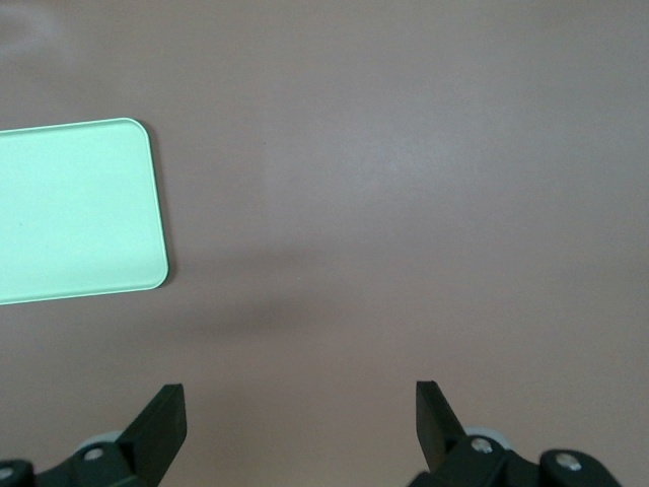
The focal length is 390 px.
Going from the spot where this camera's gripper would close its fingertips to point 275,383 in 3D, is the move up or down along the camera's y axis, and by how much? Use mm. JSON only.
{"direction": "down", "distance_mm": 167}

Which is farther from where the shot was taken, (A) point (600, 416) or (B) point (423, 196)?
(A) point (600, 416)

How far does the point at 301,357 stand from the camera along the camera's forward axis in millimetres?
639

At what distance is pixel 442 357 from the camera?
0.637 metres

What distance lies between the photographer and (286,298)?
62.7 centimetres

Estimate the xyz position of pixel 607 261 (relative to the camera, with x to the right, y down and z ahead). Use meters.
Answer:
(0.446, 0.026, 0.617)

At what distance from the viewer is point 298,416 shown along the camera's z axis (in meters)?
0.651

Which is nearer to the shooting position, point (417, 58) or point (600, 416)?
point (417, 58)

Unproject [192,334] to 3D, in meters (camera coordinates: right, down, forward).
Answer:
(-0.219, 0.145, 0.635)

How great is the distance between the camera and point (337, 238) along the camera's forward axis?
61.6 centimetres

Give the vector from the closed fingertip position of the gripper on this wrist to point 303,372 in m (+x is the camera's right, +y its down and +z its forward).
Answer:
(-0.027, 0.149, 0.478)

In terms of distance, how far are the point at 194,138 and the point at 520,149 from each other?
500 mm

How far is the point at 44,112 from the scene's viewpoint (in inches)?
23.40

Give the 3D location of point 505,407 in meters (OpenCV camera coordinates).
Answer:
(0.296, 0.269, 0.647)

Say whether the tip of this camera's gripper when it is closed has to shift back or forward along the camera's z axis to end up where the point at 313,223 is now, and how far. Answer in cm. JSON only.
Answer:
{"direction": "forward", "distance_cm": 44.9}

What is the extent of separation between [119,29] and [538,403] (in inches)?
34.85

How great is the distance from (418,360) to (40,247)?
630mm

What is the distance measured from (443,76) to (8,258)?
2.405ft

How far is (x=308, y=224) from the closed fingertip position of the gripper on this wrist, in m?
0.459

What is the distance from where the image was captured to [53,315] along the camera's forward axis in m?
0.632

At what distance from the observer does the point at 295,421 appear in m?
0.652

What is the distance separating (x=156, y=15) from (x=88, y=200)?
29.7cm

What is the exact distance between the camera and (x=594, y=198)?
60.5 centimetres

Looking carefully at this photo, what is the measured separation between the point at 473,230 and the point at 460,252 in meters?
0.038

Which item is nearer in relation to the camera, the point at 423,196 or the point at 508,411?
the point at 423,196
